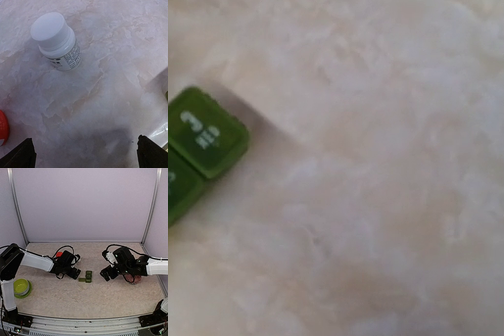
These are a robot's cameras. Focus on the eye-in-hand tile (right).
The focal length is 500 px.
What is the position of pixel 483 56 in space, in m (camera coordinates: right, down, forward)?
(0.087, -0.065, 0.285)

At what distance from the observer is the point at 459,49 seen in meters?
0.28

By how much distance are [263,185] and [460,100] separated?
0.386ft

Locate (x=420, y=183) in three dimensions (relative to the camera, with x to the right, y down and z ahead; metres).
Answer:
(0.042, 0.008, 0.251)

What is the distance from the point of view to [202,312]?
0.21 meters

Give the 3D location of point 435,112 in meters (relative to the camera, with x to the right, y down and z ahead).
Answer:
(0.054, -0.030, 0.267)

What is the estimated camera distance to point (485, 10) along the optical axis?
29.8 cm

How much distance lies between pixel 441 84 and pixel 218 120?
12.7 centimetres

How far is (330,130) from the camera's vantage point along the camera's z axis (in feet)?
0.84

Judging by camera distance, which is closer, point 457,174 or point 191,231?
point 191,231

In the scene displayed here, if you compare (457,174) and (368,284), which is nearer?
(368,284)

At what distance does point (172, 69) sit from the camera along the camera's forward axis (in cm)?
25.6

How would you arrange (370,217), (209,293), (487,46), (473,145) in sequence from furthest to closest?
1. (487,46)
2. (473,145)
3. (370,217)
4. (209,293)

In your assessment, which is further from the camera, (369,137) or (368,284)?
(369,137)

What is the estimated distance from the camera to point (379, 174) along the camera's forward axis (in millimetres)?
250

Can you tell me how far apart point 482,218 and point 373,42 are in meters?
0.11

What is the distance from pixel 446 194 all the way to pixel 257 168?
96mm

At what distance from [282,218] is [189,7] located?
13.5 cm

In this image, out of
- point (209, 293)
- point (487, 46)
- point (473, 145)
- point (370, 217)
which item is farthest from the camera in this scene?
point (487, 46)

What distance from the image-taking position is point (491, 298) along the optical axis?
0.770 ft

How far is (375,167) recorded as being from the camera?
251mm

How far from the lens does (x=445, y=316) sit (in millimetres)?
229

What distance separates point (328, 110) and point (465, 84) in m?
0.08
